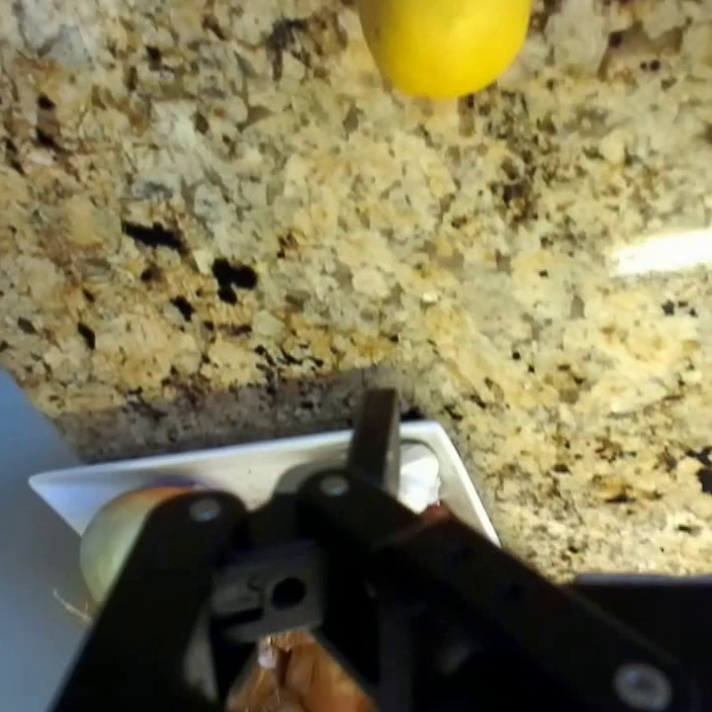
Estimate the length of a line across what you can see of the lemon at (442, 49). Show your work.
Physical size: about 4.6 cm
Opposite edges: (370, 49), (518, 49)
Apparent size = 518 - 370 = 148 px
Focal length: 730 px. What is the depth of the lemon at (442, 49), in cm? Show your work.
Distance = focal length * physical size / apparent size = 730 * 4.6 / 148 = 22.7 cm
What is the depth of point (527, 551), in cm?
45.1
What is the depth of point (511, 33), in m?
0.221
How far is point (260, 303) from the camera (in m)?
0.360
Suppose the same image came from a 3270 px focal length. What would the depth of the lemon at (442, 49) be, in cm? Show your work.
Distance = focal length * physical size / apparent size = 3270 * 4.6 / 148 = 101.6 cm
